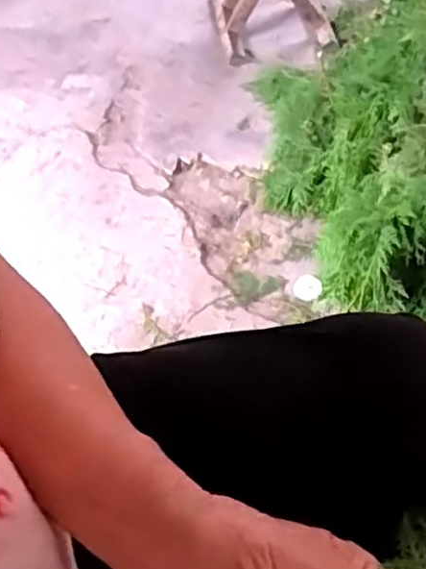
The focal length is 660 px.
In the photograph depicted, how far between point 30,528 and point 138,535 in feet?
0.17

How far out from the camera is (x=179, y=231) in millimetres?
1077

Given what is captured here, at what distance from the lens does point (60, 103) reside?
51.49 inches

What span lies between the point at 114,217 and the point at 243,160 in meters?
0.26

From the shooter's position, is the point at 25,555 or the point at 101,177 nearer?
the point at 25,555

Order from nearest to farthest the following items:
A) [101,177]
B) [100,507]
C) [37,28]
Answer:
1. [100,507]
2. [101,177]
3. [37,28]

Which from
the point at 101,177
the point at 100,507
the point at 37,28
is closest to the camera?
the point at 100,507

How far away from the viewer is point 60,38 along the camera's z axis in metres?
1.43

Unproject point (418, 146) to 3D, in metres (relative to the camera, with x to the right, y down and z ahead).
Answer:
(0.312, -0.210, 0.968)

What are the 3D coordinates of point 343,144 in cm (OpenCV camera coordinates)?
(21.3, -22.9, 105.4)

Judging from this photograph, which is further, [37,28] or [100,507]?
[37,28]

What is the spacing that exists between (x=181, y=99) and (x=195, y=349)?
3.126 ft

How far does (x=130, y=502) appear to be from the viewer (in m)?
0.30

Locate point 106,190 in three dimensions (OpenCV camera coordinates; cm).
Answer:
(-17.8, -16.2, 115.7)

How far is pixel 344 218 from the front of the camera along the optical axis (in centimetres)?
103.3

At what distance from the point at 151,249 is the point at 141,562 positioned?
77.9 cm

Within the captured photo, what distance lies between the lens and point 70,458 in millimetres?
313

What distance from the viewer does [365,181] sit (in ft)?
3.37

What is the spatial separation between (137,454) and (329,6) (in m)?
1.42

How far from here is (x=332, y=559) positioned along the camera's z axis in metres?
0.28

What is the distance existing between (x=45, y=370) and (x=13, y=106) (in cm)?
109.8

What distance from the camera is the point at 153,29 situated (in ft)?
4.57
